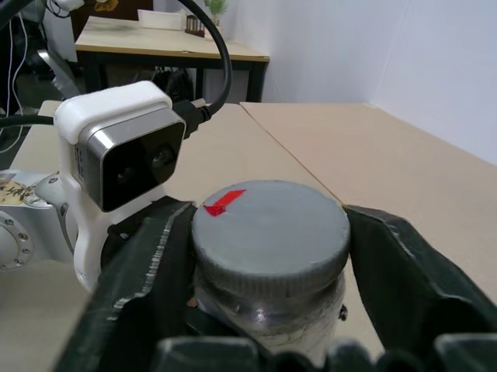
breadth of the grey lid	4.2 centimeters
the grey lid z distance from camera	8.9 centimeters
